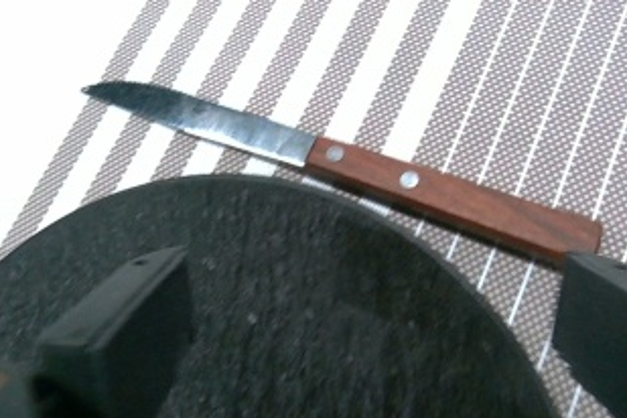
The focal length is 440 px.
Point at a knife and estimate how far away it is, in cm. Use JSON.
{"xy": [538, 230], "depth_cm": 13.6}
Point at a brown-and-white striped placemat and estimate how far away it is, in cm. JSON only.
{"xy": [577, 102], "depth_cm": 15.6}
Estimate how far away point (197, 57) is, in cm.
18.2
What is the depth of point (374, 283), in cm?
13.2
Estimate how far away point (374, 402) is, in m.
0.13
